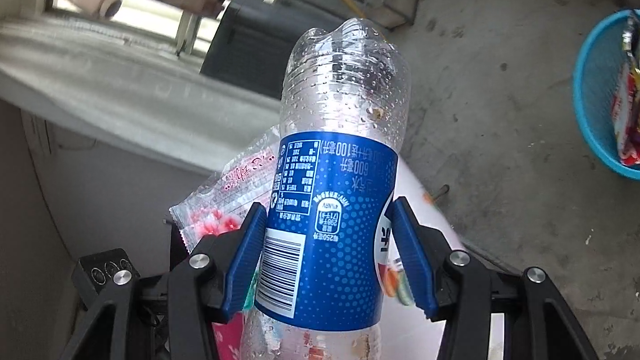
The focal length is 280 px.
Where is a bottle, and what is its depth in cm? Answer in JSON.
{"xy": [311, 334], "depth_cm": 8.8}
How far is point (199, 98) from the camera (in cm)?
107.4
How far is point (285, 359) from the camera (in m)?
0.086
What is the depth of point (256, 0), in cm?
109.9
